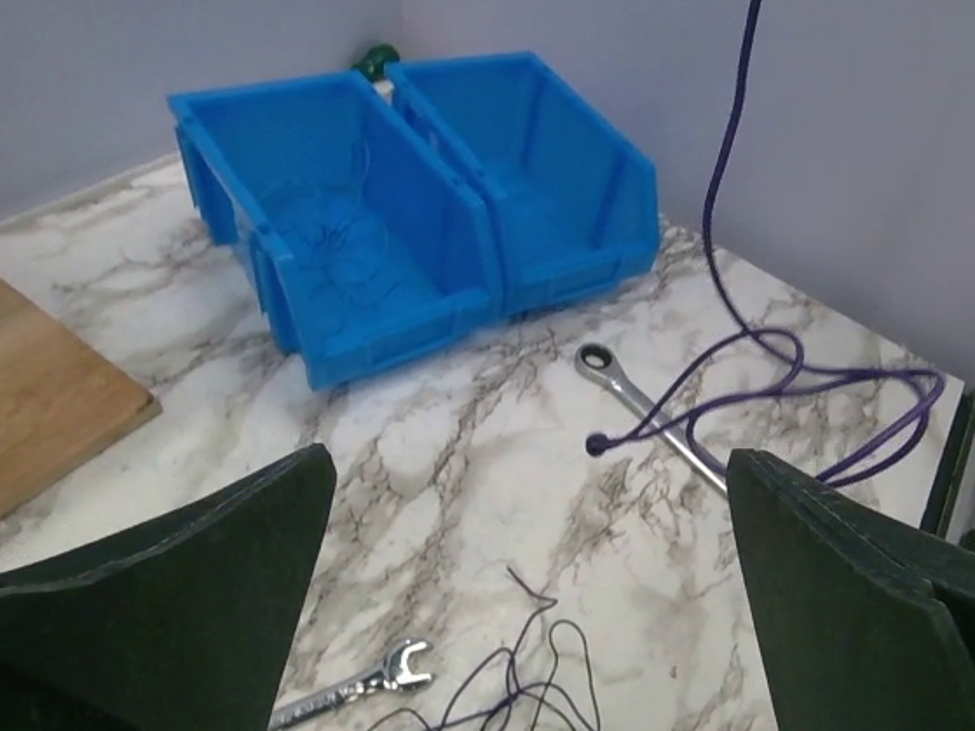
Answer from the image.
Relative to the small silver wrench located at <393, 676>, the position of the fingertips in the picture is higher.
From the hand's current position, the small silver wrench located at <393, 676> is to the left.
